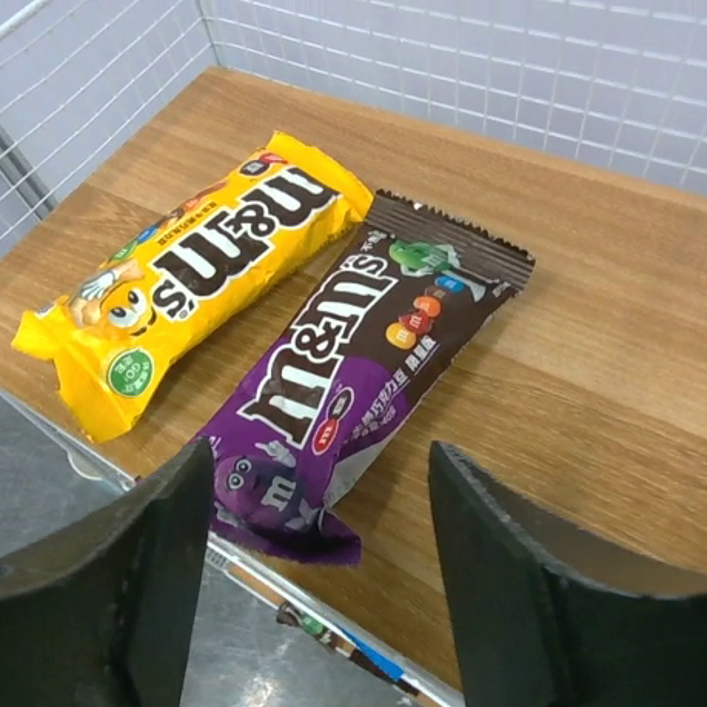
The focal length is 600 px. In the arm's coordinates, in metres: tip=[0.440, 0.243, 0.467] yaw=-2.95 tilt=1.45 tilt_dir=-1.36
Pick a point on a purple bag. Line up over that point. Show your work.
Purple bag: at (355, 371)
Where the gripper would land: (330, 477)
Gap right in the image ≈ 0.009 m
Gap up in the image ≈ 0.030 m
Image right, in the arm's axes = (cos(yaw), sin(yaw)) = (cos(-2.95), sin(-2.95)) = (-0.982, -0.190)
Image up, in the arm's axes = (-sin(yaw), cos(yaw)) = (0.190, -0.982)
Move = gap right × image right + gap up × image up = 0.009 × (-0.982, -0.190) + 0.030 × (0.190, -0.982) = (-0.003, -0.031) m
New position = tip + move = (0.440, 0.243) + (-0.003, -0.031) = (0.437, 0.212) m
Length of the move = √((-0.003)² + (-0.031)²) = 0.031 m
Lined up before moving (within 0.02 m)? 0.031 ≥ 0.02, so no
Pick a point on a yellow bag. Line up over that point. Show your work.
Yellow bag: at (201, 262)
Where the gripper would land: (330, 477)
Gap right in the image ≈ -0.042 m
Gap up in the image ≈ 0.078 m
Image right, in the arm's axes = (cos(yaw), sin(yaw)) = (cos(-2.95), sin(-2.95)) = (-0.982, -0.190)
Image up, in the arm's axes = (-sin(yaw), cos(yaw)) = (0.190, -0.982)
Move = gap right × image right + gap up × image up = -0.042 × (-0.982, -0.190) + 0.078 × (0.190, -0.982) = (0.056, -0.069) m
New position = tip + move = (0.440, 0.243) + (0.056, -0.069) = (0.496, 0.174) m
Length of the move = √(0.056² + (-0.069)²) = 0.089 m
Lined up before moving (within 0.02 m)? 0.089 ≥ 0.02, so no
